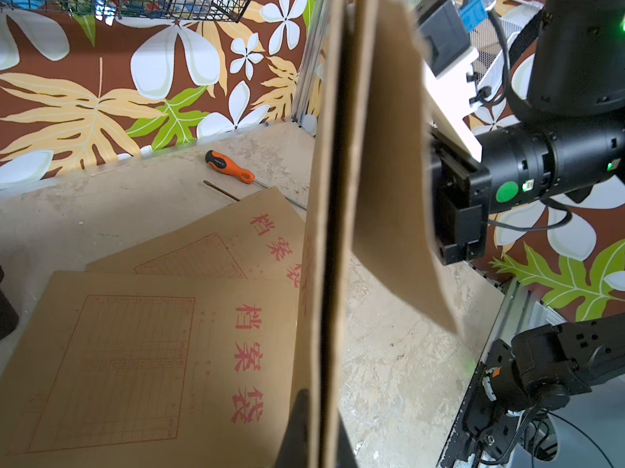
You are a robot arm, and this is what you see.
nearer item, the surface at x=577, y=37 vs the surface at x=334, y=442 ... The surface at x=334, y=442
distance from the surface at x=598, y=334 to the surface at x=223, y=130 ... 80.9 centimetres
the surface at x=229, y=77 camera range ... 69.0 centimetres
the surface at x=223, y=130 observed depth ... 77.2 centimetres
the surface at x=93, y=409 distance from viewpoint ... 32.5 centimetres
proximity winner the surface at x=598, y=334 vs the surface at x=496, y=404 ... The surface at x=598, y=334
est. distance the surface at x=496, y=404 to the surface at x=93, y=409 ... 55.5 centimetres
